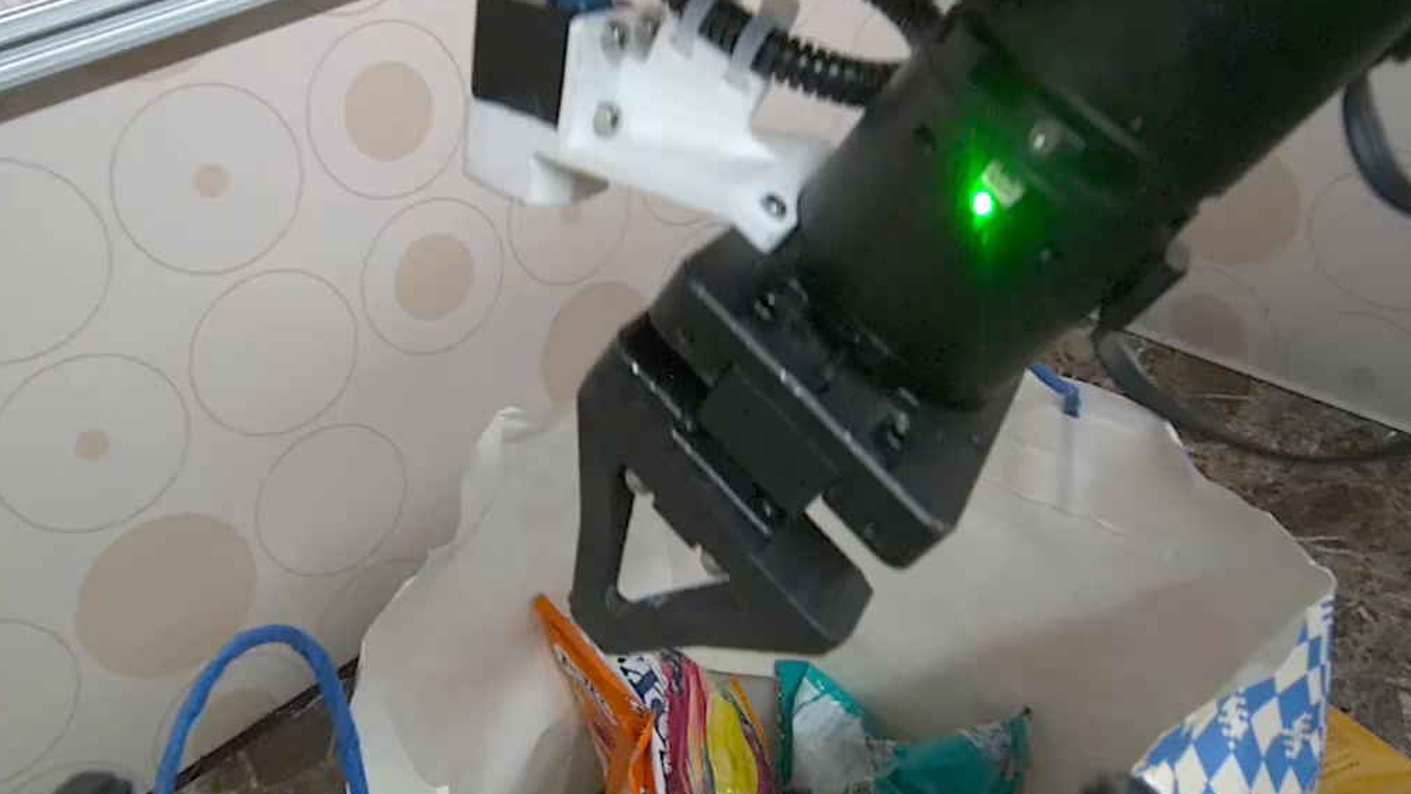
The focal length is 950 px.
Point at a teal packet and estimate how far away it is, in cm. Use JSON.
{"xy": [865, 787], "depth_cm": 40.1}
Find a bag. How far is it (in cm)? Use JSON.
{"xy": [1118, 606], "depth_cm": 34.8}
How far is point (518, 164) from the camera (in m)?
0.221
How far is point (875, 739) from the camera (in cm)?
42.1
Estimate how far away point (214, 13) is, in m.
0.478
